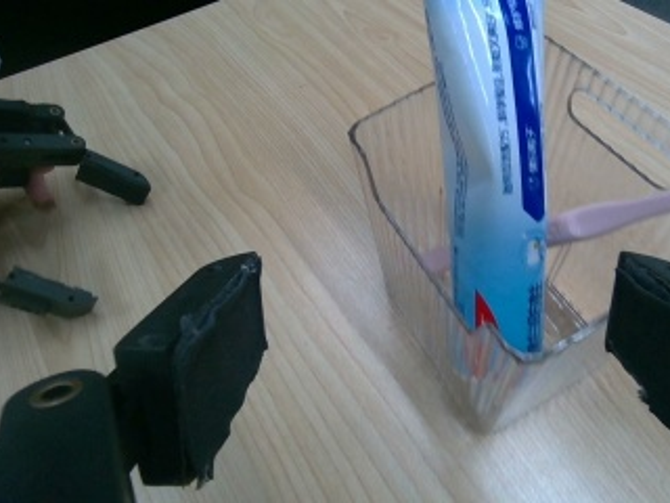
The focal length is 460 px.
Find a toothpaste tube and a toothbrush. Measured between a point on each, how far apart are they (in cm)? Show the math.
Toothpaste tube: pixel (484, 32), depth ≈ 15.1 cm
Toothbrush: pixel (608, 214), depth ≈ 17.0 cm
Difference in the image plane ≈ 7.7 cm
Depth difference = 17.0 - 15.1 = 1.9 cm
Distance = √(difference in the image plane² + depth difference²) = √(7.7² + 1.9²) = 7.9 cm
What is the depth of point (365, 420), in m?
0.214
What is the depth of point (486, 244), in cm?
16.7
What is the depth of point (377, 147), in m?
0.183
